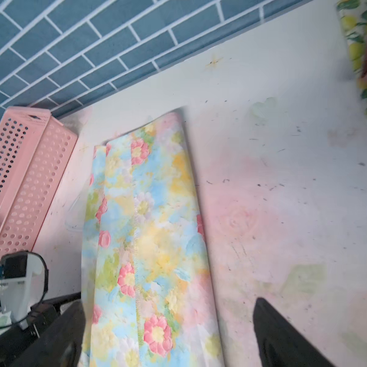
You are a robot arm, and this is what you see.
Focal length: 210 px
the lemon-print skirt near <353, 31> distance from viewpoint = 27 cm
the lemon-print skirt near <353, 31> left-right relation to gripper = Right
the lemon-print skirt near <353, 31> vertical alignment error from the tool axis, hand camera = Up 14 cm
